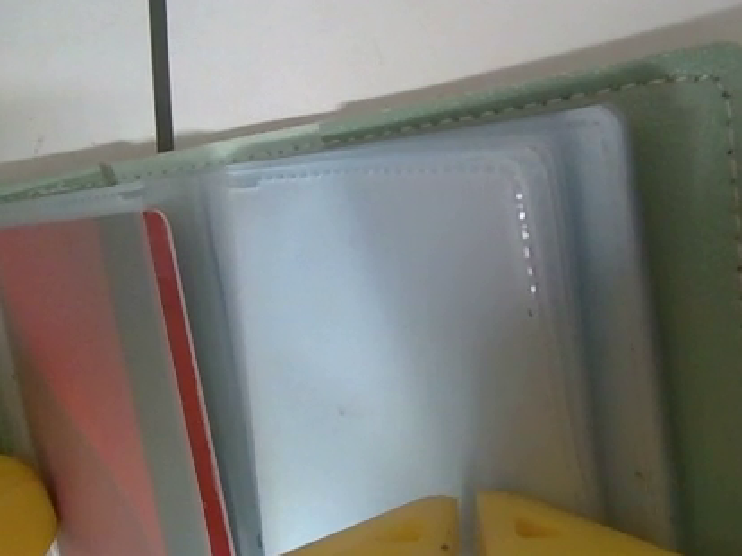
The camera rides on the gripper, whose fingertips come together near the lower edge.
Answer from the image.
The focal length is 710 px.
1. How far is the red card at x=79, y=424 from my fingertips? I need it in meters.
It's 0.079 m.
